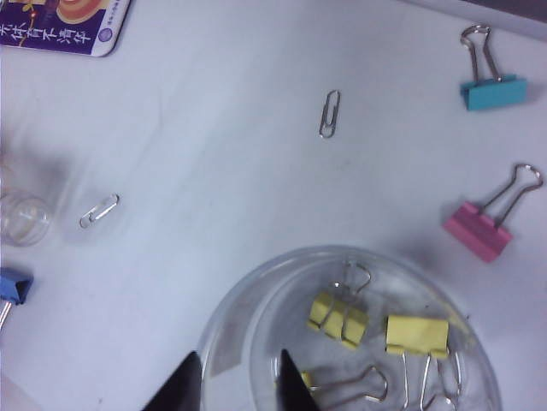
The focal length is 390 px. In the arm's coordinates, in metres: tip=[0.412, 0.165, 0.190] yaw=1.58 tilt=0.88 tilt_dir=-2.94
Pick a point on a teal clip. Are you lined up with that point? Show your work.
Teal clip: at (491, 90)
Going straight down, the gripper lands at: (308, 344)
Gap right in the picture ≈ 0.091 m
Gap up in the picture ≈ 0.115 m
Picture right, in the arm's axes = (cos(yaw), sin(yaw)) = (cos(1.58), sin(1.58)) = (-0.009, 1.000)
Picture up, in the arm's axes = (-sin(yaw), cos(yaw)) = (-1.000, -0.009)
Move = gap right · picture right + gap up · picture up = 0.091 · (-0.009, 1.000) + 0.115 · (-1.000, -0.009) = (-0.116, 0.090) m
Target = tip + move = (0.412, 0.165) + (-0.116, 0.090) = (0.296, 0.255) m
Distance to move = √((-0.116)² + 0.090²) = 0.147 m
Lined up (within 0.02 m)? 0.147 ≥ 0.02, so no
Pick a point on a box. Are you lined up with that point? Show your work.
Box: at (282, 265)
Going straight down, the gripper lands at: (308, 344)
Gap right in the picture ≈ -0.014 m
Gap up in the picture ≈ 0.038 m
Picture right, in the arm's axes = (cos(yaw), sin(yaw)) = (cos(1.58), sin(1.58)) = (-0.009, 1.000)
Picture up, in the arm's axes = (-sin(yaw), cos(yaw)) = (-1.000, -0.009)
Move = gap right · picture right + gap up · picture up = -0.014 · (-0.009, 1.000) + 0.038 · (-1.000, -0.009) = (-0.038, -0.014) m
Target = tip + move = (0.412, 0.165) + (-0.038, -0.014) = (0.374, 0.151) m
Distance to move = √((-0.038)² + (-0.014)²) = 0.040 m
Lined up (within 0.02 m)? 0.040 ≥ 0.02, so no
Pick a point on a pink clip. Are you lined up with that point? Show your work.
Pink clip: at (479, 228)
Going straight down, the gripper lands at: (308, 344)
Gap right in the picture ≈ 0.079 m
Gap up in the picture ≈ 0.051 m
Picture right, in the arm's axes = (cos(yaw), sin(yaw)) = (cos(1.58), sin(1.58)) = (-0.009, 1.000)
Picture up, in the arm's axes = (-sin(yaw), cos(yaw)) = (-1.000, -0.009)
Move = gap right · picture right + gap up · picture up = 0.079 · (-0.009, 1.000) + 0.051 · (-1.000, -0.009) = (-0.052, 0.079) m
Target = tip + move = (0.412, 0.165) + (-0.052, 0.079) = (0.360, 0.244) m
Distance to move = √((-0.052)² + 0.079²) = 0.095 m
Lined up (within 0.02 m)? 0.095 ≥ 0.02, so no
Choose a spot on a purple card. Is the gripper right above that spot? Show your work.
Purple card: at (61, 22)
Going straight down, the gripper lands at: (308, 344)
Gap right in the picture ≈ -0.173 m
Gap up in the picture ≈ 0.210 m
Picture right, in the arm's axes = (cos(yaw), sin(yaw)) = (cos(1.58), sin(1.58)) = (-0.009, 1.000)
Picture up, in the arm's axes = (-sin(yaw), cos(yaw)) = (-1.000, -0.009)
Move = gap right · picture right + gap up · picture up = -0.173 · (-0.009, 1.000) + 0.210 · (-1.000, -0.009) = (-0.208, -0.175) m
Target = tip + move = (0.412, 0.165) + (-0.208, -0.175) = (0.204, -0.010) m
Distance to move = √((-0.208)² + (-0.175)²) = 0.272 m
Lined up (within 0.02 m)? 0.272 ≥ 0.02, so no
